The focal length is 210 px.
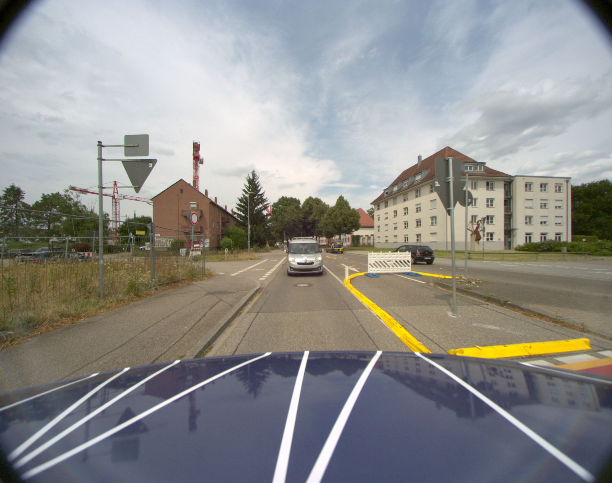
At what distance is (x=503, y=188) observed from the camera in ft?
112

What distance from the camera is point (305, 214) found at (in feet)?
242

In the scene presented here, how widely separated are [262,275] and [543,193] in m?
48.5

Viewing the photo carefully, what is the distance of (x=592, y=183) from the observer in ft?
179

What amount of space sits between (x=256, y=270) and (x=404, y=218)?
3751 cm

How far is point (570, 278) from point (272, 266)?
16.1 m

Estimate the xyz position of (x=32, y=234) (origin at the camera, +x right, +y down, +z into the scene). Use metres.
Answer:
(-82.84, -2.79, 64.85)

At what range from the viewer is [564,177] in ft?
118

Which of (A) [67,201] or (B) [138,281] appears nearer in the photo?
(B) [138,281]

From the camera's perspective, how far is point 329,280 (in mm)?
9739

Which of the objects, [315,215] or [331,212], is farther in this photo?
[315,215]

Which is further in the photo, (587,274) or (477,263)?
(477,263)

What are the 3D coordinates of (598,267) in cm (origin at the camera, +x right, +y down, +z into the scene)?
(1904, 154, 1405)

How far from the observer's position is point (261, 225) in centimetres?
4946

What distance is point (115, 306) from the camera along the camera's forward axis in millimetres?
4968

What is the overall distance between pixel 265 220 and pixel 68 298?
152 feet

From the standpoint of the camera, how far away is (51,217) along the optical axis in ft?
196

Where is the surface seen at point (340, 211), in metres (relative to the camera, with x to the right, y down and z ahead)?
(6.69, -6.53, 42.86)

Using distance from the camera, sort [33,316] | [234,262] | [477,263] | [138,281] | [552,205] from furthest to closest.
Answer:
[552,205] → [234,262] → [477,263] → [138,281] → [33,316]

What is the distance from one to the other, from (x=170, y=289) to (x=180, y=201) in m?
36.9

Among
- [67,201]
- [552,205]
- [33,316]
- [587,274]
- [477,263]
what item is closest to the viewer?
[33,316]

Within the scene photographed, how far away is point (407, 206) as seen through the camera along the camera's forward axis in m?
42.0

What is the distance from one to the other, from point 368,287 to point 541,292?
535cm
